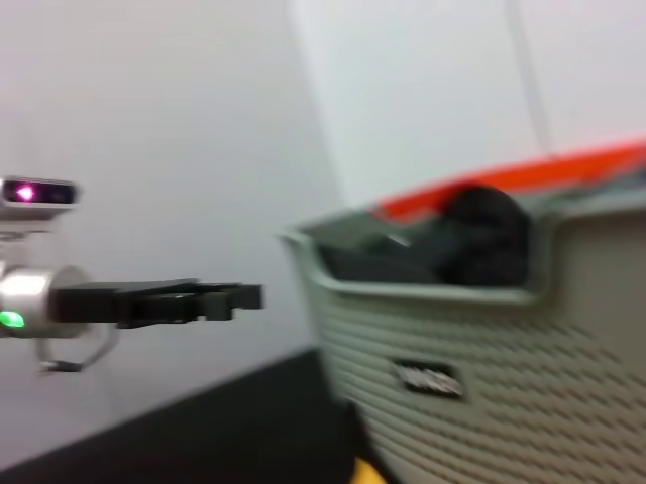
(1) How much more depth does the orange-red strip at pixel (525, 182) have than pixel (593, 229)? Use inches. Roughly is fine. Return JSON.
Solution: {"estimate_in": 13}
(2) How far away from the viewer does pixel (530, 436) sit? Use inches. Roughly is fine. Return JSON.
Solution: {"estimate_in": 13}
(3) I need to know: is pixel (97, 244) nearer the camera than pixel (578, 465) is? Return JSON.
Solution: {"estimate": false}
